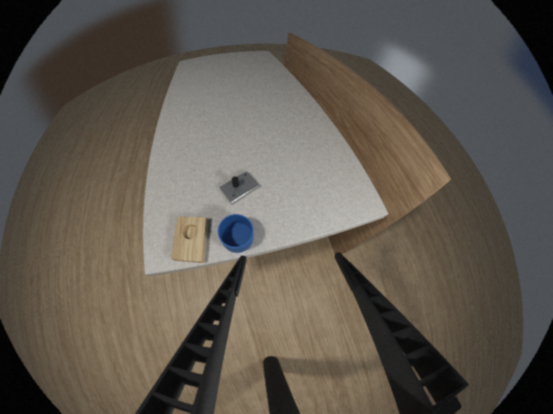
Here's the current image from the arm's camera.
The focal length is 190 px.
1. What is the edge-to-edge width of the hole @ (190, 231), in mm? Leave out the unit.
35
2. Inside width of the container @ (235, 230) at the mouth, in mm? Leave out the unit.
65
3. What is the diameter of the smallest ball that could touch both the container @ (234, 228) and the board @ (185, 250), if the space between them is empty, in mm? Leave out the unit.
34
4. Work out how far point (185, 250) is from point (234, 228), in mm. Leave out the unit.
116
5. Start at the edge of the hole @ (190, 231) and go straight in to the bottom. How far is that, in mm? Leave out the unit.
12
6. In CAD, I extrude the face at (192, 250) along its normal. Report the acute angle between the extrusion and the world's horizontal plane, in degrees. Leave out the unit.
90
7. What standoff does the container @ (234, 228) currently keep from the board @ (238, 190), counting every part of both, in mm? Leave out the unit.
44
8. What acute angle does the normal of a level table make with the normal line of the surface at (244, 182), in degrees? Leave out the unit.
0
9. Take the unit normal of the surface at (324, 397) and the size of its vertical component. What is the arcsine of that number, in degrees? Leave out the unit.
90
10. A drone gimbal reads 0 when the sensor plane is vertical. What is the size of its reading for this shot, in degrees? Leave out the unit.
62
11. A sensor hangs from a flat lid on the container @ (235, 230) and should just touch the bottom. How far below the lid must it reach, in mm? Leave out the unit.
40
